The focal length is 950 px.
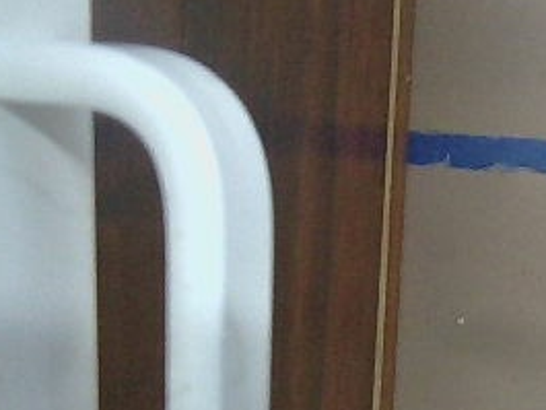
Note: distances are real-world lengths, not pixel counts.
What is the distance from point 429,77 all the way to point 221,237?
16.6 cm

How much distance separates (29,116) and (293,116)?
8.8cm

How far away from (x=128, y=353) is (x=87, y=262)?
0.02 m

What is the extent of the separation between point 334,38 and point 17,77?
0.11m

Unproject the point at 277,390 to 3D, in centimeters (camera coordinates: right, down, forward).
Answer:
(0.1, 4.1, 21.1)

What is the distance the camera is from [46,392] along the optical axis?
13.0 cm

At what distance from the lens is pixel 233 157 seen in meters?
0.11

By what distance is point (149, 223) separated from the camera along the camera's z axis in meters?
0.15

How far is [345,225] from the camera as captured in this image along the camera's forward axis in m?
0.23

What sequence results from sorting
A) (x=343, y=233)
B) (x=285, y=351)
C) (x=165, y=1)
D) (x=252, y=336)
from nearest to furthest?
(x=252, y=336), (x=165, y=1), (x=285, y=351), (x=343, y=233)

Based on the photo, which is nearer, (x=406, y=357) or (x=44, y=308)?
(x=44, y=308)

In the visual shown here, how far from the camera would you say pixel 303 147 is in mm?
210

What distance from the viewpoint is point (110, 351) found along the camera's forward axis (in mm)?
148

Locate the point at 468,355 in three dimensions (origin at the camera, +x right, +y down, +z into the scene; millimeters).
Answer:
(55, 43, 265)

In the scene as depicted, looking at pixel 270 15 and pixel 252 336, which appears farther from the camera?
pixel 270 15

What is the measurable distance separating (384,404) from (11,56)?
0.594 ft

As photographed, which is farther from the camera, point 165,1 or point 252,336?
point 165,1

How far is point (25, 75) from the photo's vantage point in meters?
0.12

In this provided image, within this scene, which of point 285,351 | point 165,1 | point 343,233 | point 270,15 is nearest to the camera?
point 165,1

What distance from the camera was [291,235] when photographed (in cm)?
21.0

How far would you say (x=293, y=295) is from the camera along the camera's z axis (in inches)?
8.43

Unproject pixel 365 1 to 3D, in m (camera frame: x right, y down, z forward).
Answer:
(0.023, -0.049, 0.232)

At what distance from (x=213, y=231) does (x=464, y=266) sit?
16.7 cm
